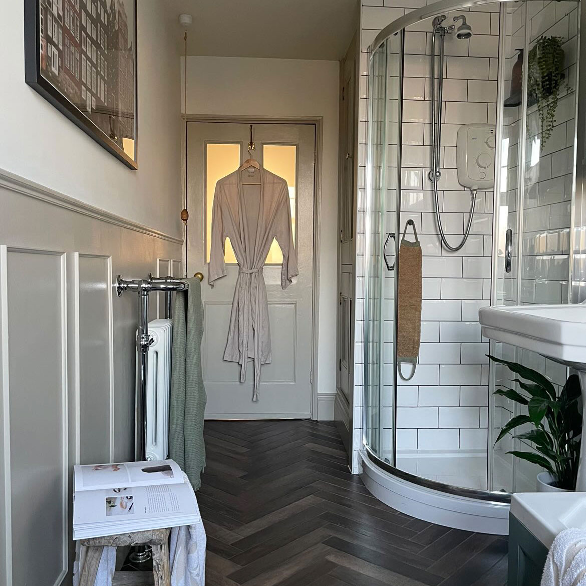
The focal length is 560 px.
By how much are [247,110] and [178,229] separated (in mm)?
959

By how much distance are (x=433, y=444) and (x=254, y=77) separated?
8.80 ft

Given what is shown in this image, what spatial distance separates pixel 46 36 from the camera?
3.98 ft

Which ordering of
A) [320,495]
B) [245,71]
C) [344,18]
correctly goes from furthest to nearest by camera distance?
[245,71], [344,18], [320,495]

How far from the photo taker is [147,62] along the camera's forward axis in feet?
8.44

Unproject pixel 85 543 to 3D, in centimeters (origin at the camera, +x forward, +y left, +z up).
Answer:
(124, 46, -56)

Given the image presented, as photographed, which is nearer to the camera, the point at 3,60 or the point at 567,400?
the point at 3,60

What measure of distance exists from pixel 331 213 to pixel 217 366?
4.47ft

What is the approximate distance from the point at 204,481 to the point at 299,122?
98.1 inches

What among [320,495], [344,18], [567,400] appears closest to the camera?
[567,400]

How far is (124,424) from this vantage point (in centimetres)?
216

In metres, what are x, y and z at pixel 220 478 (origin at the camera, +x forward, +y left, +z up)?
(2.88, 0.38, -0.96)

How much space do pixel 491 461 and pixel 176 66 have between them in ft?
9.65

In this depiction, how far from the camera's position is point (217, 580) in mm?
1935

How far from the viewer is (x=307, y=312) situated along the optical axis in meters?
4.03

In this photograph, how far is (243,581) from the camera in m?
1.93

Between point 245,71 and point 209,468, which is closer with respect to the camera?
point 209,468

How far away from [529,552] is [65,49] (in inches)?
63.1

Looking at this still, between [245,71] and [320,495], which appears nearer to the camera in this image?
[320,495]

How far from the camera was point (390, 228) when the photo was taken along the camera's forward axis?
266cm

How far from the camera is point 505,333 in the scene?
1715mm

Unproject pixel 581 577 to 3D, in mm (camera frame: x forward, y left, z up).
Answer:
(995, -514, -507)

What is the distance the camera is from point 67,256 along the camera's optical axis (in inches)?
56.1
